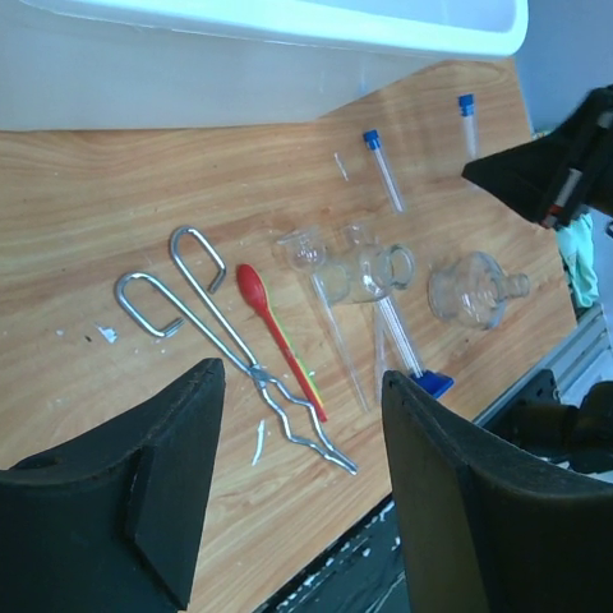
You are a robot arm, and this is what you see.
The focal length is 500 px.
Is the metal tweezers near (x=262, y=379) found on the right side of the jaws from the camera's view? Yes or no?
no
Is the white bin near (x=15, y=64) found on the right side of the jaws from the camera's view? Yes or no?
no
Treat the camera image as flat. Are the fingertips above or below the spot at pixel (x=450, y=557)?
In the camera image, the fingertips are above the spot at pixel (x=450, y=557).
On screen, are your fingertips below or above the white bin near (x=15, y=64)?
In the picture, the fingertips are below the white bin near (x=15, y=64).
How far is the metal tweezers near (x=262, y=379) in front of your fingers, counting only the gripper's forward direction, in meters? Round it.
The metal tweezers near (x=262, y=379) lies ahead of the gripper tips, along the gripper axis, by 0.12 meters.
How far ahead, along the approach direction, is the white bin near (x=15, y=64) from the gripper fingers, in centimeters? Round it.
The approach depth from the fingertips to the white bin near (x=15, y=64) is about 13 centimeters.
